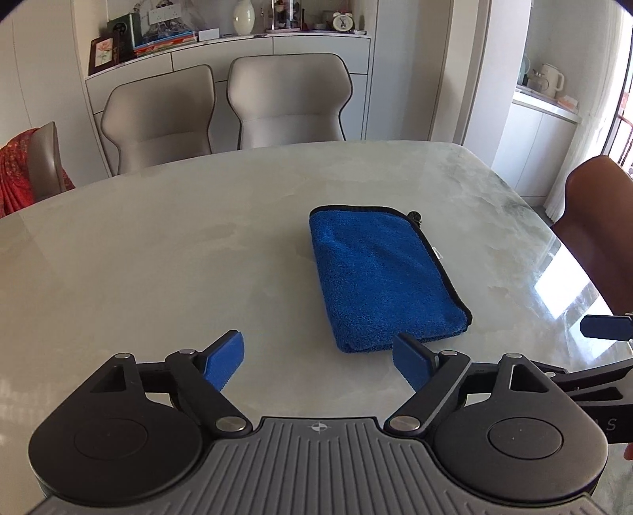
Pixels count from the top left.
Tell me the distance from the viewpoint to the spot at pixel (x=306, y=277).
0.303 m

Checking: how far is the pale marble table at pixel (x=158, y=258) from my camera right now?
0.313 m

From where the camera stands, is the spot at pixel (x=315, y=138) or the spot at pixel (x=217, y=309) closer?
The spot at pixel (x=217, y=309)

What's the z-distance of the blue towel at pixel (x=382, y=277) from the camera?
0.285 m

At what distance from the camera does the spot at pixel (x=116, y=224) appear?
0.356 m

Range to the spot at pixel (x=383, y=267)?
0.295 m

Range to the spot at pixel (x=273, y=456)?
0.050 m

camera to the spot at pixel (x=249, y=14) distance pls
0.901 m

